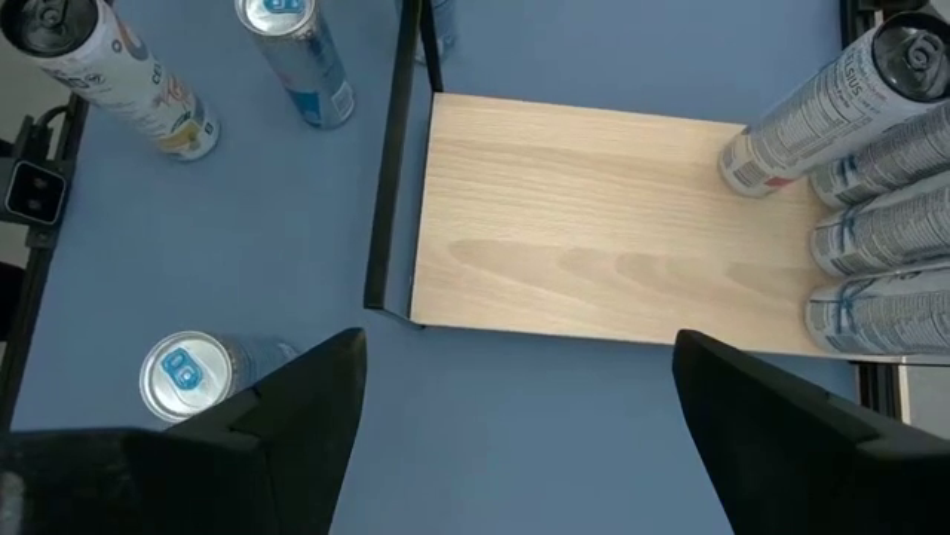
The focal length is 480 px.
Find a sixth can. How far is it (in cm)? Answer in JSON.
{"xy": [302, 36], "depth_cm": 32.2}
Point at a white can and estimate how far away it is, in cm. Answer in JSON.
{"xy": [885, 235], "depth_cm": 33.5}
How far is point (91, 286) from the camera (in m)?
0.399
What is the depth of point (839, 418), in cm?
6.7
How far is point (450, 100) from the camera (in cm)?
40.7
